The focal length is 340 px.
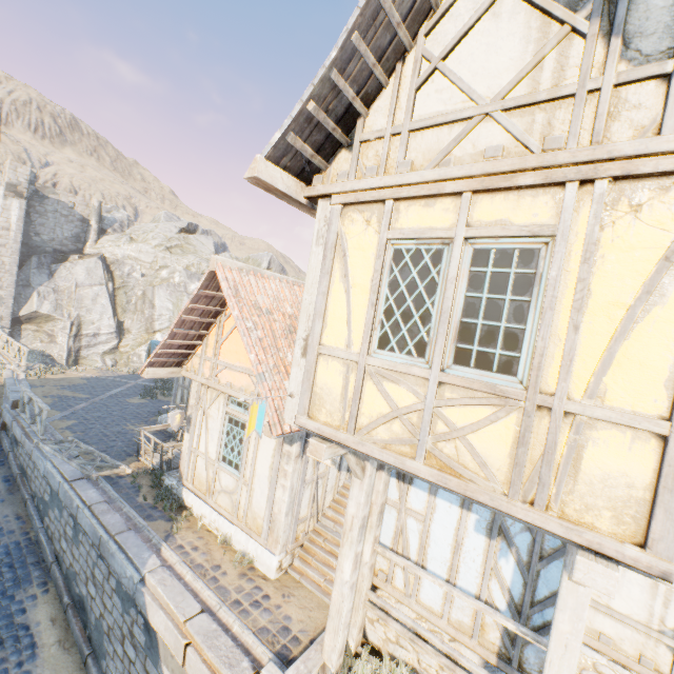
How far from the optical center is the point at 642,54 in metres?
2.61

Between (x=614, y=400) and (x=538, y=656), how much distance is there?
14.0ft

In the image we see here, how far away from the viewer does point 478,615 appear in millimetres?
4922

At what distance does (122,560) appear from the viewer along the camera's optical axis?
6.75 metres

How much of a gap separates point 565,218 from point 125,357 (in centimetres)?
3958

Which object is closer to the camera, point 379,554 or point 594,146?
point 594,146

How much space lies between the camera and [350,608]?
17.1 ft

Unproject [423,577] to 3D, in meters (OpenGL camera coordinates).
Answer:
(1.31, -3.63, -5.09)

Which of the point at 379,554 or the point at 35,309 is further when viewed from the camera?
the point at 35,309

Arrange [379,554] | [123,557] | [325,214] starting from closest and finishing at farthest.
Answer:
[325,214]
[379,554]
[123,557]

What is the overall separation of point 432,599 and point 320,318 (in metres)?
4.86

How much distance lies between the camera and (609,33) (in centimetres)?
274

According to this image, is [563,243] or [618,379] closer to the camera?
[618,379]

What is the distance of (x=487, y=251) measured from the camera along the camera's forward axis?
3.21 meters

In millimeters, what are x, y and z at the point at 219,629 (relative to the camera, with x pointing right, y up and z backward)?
(-1927, -4797, -5531)

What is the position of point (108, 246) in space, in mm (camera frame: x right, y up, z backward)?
(-25392, 10028, -37531)

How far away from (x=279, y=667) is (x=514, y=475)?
5.07m

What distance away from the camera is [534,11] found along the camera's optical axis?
121 inches

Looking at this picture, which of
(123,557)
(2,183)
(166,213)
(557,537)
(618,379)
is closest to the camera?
(618,379)

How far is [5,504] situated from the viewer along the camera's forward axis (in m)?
10.5

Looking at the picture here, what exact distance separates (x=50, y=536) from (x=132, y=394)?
9.12 meters

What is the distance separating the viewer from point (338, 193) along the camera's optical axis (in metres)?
4.20

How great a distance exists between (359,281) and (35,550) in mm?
12260
